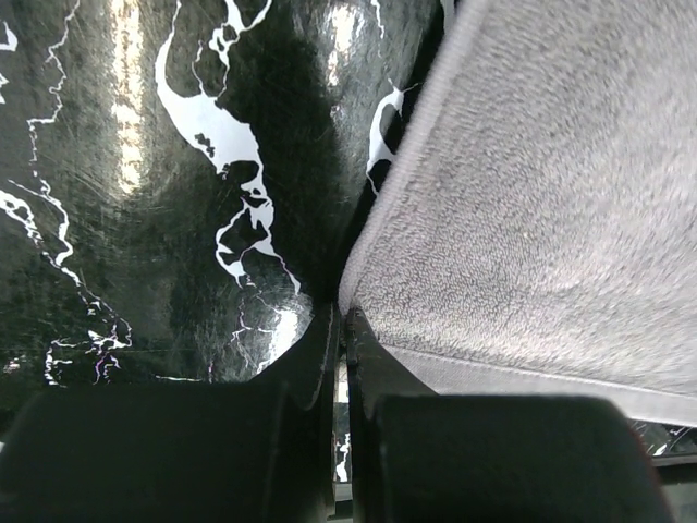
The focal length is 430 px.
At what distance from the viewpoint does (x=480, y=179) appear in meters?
0.13

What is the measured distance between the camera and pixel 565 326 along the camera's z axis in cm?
17.1

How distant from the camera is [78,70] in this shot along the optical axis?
0.10 m

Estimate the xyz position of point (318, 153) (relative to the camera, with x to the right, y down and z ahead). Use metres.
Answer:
(-0.009, -0.031, 0.118)

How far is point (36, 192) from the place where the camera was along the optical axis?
0.11 metres

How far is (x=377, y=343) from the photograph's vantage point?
0.11m

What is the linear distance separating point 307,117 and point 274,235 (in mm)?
37

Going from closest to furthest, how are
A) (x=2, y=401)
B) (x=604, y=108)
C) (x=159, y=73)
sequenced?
1. (x=159, y=73)
2. (x=604, y=108)
3. (x=2, y=401)

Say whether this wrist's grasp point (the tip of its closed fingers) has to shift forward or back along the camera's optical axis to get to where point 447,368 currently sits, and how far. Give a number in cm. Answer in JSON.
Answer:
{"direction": "forward", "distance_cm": 2.4}

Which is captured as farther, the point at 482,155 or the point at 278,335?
the point at 278,335

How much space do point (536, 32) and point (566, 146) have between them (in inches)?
1.38

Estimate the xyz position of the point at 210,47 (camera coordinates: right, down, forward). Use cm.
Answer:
(-3.2, -5.1, 9.8)

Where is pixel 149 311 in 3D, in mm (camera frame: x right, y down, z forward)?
(-65, 15, 136)

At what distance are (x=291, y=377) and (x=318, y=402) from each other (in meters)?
0.01

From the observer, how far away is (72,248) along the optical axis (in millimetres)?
119

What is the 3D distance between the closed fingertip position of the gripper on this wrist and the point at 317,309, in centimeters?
1.0

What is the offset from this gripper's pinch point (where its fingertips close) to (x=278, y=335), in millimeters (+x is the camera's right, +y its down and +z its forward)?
(-24, 6, 5)

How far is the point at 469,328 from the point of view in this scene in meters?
0.16

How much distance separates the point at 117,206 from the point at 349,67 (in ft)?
0.24

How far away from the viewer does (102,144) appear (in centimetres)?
10.5

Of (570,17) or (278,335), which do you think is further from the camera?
(278,335)

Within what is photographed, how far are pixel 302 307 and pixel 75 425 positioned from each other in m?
0.12

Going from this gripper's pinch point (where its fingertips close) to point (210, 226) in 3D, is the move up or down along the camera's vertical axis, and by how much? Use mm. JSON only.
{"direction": "up", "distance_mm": 31}

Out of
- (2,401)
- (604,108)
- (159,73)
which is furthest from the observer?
(2,401)

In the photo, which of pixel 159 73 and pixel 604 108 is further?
pixel 604 108

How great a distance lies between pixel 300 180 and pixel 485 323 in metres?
0.09

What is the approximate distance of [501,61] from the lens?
4.36 inches
